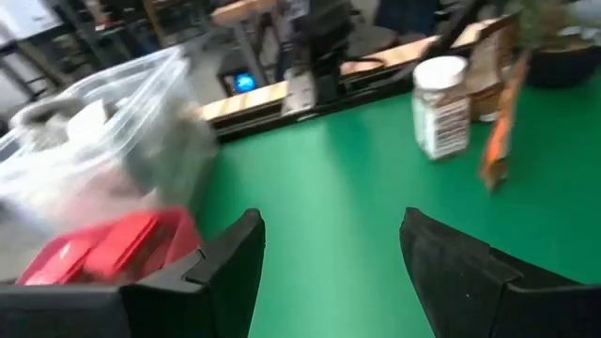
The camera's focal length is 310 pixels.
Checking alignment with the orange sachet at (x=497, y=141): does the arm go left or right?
right
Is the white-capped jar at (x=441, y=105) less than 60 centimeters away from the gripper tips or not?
yes
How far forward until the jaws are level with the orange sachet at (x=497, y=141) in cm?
approximately 17.4 centimeters
